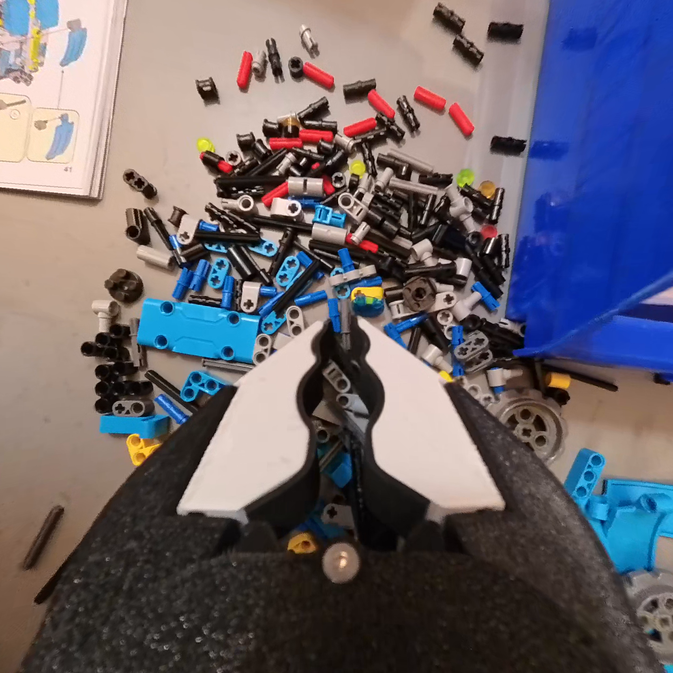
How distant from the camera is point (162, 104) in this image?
17.4cm

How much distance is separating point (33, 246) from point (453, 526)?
22.2 cm

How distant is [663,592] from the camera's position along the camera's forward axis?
13.1cm

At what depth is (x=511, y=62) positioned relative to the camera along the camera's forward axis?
168mm

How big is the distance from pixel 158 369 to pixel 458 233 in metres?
0.160

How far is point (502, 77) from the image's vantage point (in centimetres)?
16.7

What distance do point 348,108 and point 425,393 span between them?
15.3cm

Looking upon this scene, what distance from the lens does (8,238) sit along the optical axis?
0.565ft

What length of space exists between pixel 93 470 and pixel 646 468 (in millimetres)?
271

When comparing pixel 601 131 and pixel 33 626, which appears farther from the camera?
pixel 33 626

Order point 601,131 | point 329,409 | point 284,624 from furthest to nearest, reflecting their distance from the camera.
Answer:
point 329,409, point 601,131, point 284,624

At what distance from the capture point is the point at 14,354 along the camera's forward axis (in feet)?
0.551

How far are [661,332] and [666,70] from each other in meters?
0.075

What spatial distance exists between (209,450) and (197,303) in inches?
4.03

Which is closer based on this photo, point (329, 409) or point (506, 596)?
point (506, 596)

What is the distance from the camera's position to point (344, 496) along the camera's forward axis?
15.2 cm

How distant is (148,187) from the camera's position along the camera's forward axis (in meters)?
0.164

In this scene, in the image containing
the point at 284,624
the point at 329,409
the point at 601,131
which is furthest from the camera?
the point at 329,409

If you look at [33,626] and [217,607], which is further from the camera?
[33,626]

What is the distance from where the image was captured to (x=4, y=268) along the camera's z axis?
171mm

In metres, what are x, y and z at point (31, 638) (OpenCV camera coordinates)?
(-0.150, 0.149, 0.157)

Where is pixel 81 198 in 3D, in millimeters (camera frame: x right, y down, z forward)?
(-128, -68, 172)

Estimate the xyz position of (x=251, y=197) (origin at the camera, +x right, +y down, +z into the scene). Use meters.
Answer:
(-0.040, -0.065, 0.159)
